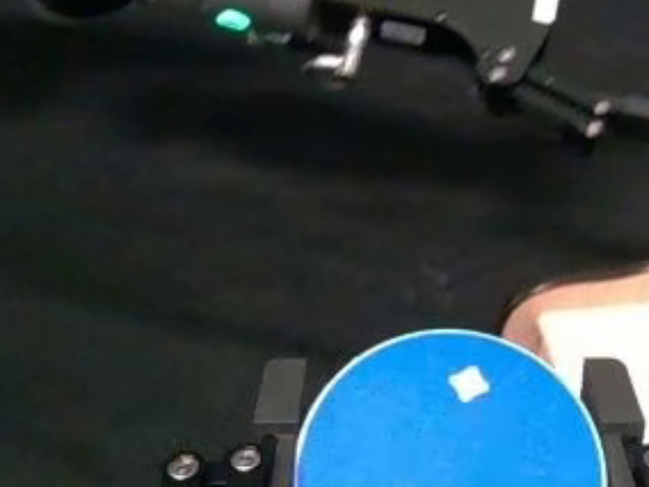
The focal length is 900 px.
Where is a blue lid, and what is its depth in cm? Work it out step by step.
Position in the image: (446, 451)
Edges: (297, 460), (601, 454)
Span in pixels = √((601 - 297)² + (460 - 454)²) = 304 px
True span ≈ 4.7 cm
Distance = focal length × true span / span in pixels = 900 × 4.7 / 304 = 13.9 cm
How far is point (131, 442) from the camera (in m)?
0.350
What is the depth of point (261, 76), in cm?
56.2
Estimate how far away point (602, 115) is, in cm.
34.5
